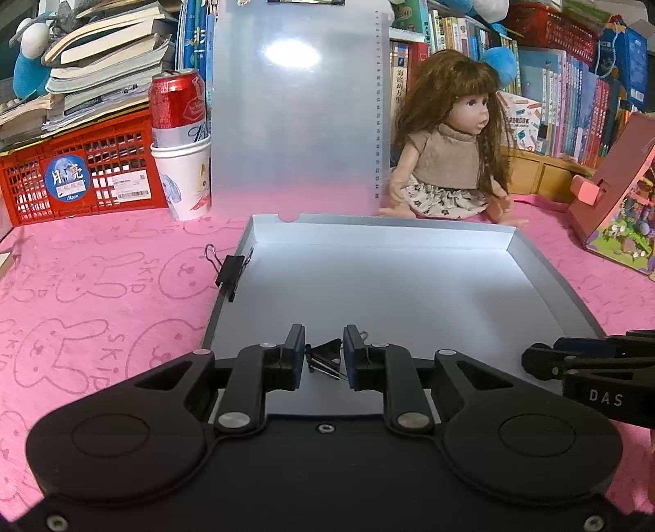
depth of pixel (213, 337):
18 cm
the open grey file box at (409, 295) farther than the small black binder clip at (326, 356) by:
7 cm
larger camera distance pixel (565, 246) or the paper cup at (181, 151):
pixel (565, 246)
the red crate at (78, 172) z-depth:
34 cm
